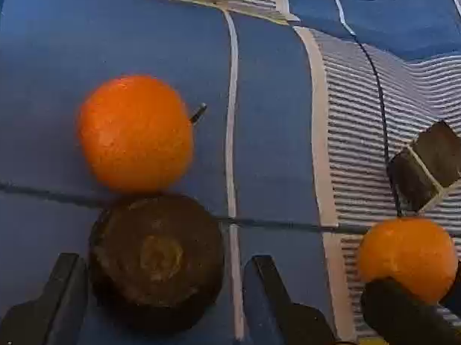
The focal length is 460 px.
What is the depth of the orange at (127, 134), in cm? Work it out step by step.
True span: about 3.5 cm
Edges: (78, 139), (193, 128)
Span in the image = sqrt((193 - 78)^2 + (139 - 128)^2) = 116 px
Distance = focal length * true span / span in the image = 460 * 3.5 / 116 = 13.9 cm
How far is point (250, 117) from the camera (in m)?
0.176
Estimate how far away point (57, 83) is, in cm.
16.5
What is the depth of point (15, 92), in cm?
16.2
